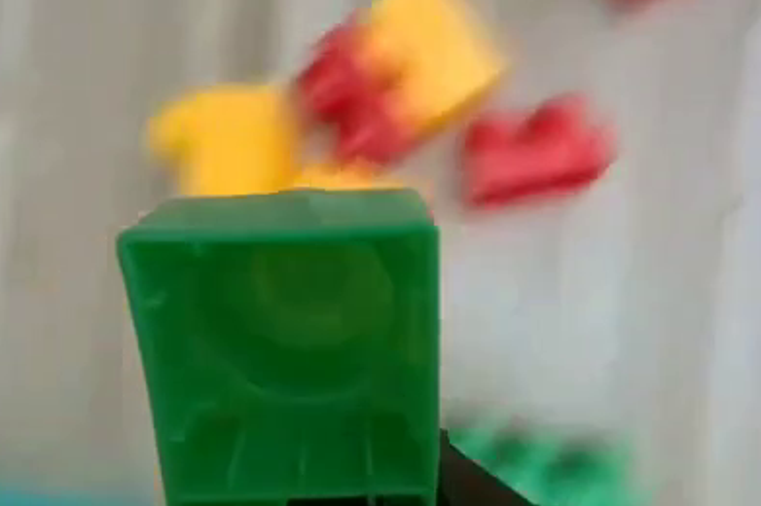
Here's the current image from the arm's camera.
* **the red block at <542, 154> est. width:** 3.9 cm
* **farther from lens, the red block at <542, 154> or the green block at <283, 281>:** the red block
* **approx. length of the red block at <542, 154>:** 6.7 cm
